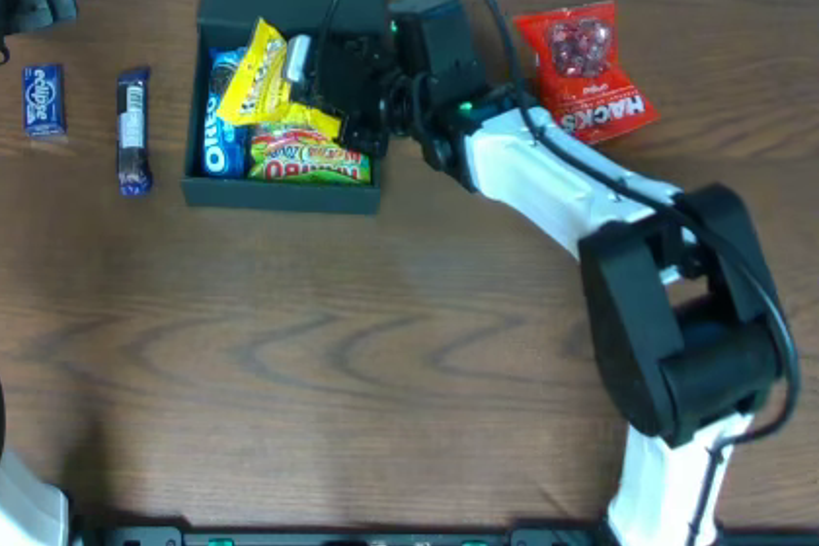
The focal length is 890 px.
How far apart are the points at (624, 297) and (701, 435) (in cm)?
11.6
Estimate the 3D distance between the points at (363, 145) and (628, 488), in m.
0.367
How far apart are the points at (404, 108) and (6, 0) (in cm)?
33.3
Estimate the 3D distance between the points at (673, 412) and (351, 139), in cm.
40.2
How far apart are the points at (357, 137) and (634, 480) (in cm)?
37.1
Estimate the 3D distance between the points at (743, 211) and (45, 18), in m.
0.546
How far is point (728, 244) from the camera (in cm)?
49.3
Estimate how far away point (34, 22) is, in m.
0.737
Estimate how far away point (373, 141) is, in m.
0.832
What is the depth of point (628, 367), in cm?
50.4
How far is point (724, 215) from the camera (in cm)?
49.3
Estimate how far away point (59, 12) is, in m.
0.757
